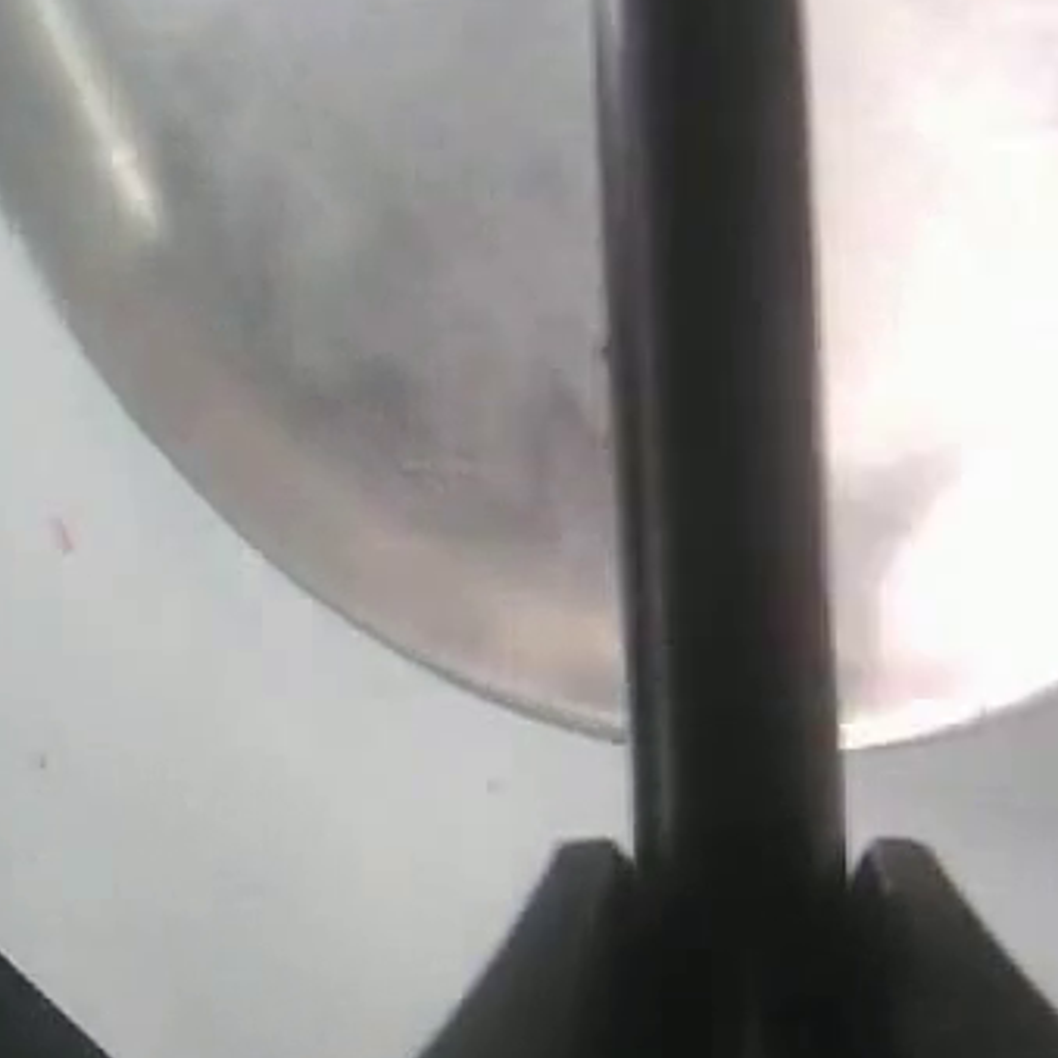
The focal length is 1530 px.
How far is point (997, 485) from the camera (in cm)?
16.4
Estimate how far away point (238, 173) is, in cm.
23.8
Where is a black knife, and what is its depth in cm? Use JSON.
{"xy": [719, 513], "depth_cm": 10.9}
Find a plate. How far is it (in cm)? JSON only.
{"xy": [341, 326], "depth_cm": 23.0}
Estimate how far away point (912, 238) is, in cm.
16.9
